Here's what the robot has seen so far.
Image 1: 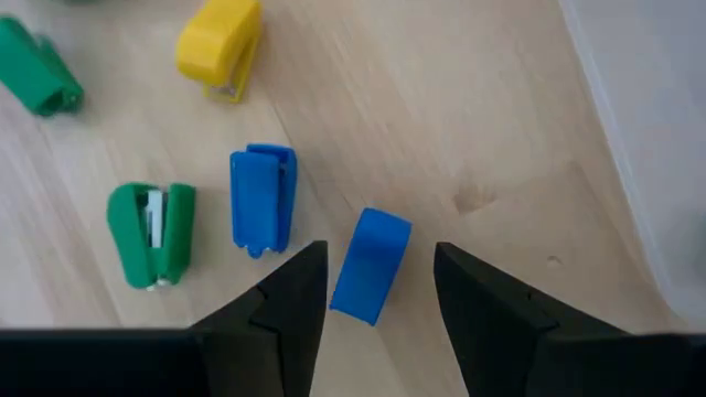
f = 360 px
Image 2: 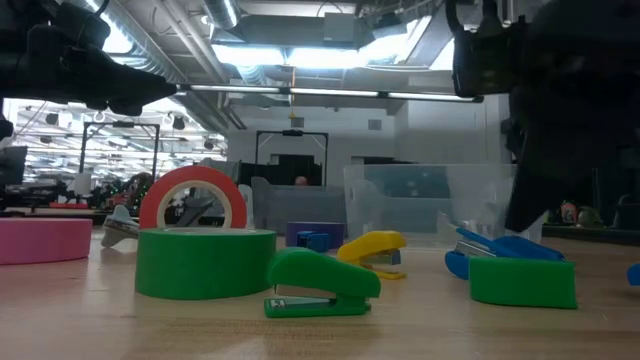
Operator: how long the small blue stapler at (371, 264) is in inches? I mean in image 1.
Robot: 1.5
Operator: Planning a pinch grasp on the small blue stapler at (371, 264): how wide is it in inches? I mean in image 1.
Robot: 0.7
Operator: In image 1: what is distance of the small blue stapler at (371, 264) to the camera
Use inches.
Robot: 4.6
